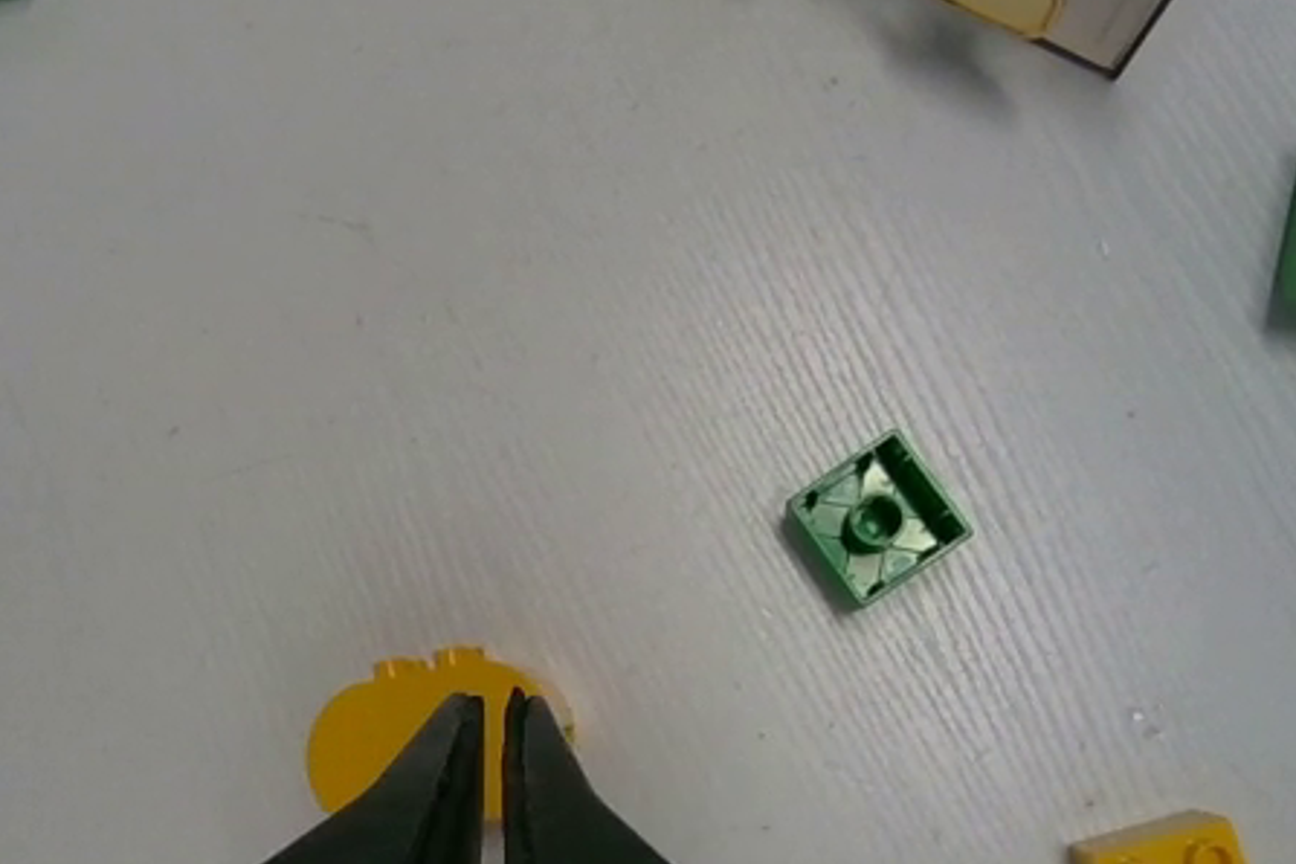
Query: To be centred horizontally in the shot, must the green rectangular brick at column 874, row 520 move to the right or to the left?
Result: left
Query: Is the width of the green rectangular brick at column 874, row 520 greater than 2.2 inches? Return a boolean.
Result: false
